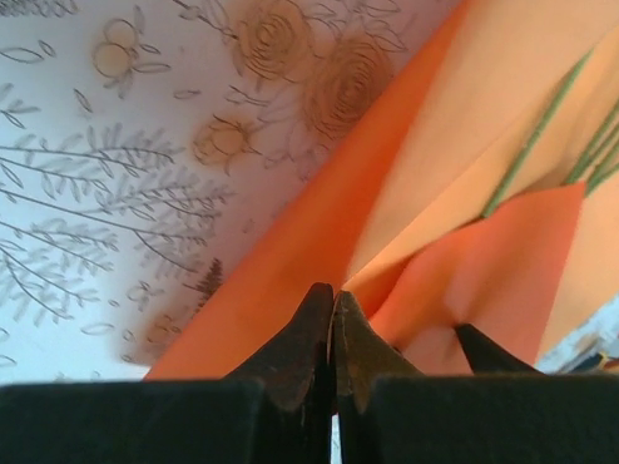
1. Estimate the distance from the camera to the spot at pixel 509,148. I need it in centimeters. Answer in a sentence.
The distance from the camera to the spot at pixel 509,148 comes out to 26.7 cm.
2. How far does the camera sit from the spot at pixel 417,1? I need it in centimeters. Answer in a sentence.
Relative to the camera, the spot at pixel 417,1 sits at a depth of 19.1 cm.
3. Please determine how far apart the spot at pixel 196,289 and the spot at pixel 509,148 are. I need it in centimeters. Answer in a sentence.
Measured in 3D, the distance from the spot at pixel 196,289 to the spot at pixel 509,148 is 18.4 cm.
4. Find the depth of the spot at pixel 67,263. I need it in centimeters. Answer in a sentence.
Along the camera's viewing axis, the spot at pixel 67,263 is 16.5 cm out.
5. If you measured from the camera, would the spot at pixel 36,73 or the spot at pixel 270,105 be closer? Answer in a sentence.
Of the spot at pixel 36,73 and the spot at pixel 270,105, nearest the camera position is the spot at pixel 36,73.
